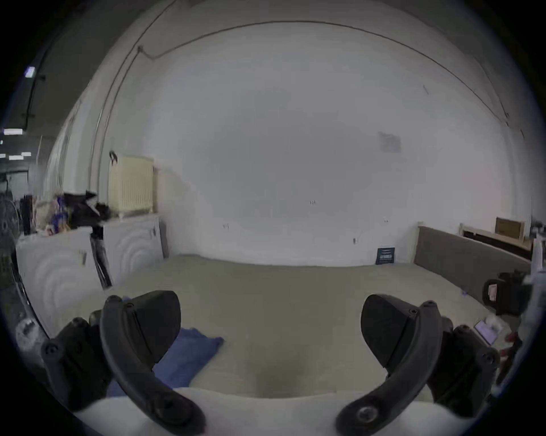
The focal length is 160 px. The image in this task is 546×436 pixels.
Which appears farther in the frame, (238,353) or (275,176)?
(275,176)

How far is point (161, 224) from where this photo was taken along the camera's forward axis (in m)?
1.30

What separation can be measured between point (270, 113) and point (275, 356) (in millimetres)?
1424

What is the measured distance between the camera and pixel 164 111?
3.766 ft

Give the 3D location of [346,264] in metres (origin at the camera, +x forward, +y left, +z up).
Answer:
(1.139, -0.568, -0.358)

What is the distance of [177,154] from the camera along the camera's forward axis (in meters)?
1.19

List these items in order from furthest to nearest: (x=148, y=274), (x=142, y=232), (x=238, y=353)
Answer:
(x=142, y=232) > (x=148, y=274) > (x=238, y=353)

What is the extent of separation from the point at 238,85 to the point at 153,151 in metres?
1.01

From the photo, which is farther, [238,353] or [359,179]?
[359,179]

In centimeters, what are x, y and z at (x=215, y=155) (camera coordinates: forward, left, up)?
(115.8, 45.2, 49.6)

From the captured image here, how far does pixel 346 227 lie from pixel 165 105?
2.06 m

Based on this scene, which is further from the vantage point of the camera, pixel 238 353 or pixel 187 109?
pixel 187 109

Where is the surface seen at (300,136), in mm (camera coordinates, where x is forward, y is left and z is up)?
(1079, -198, 604)

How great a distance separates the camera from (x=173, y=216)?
1266mm

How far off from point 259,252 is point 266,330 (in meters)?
0.72

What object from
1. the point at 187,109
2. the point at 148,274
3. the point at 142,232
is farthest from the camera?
the point at 187,109

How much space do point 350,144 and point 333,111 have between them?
0.968 ft

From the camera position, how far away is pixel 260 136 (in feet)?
3.63

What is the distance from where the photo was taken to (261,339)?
0.45 metres

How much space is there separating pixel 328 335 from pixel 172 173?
1561 mm

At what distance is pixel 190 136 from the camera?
1158 mm

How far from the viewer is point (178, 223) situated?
1268 millimetres

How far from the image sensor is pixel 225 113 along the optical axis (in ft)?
3.63
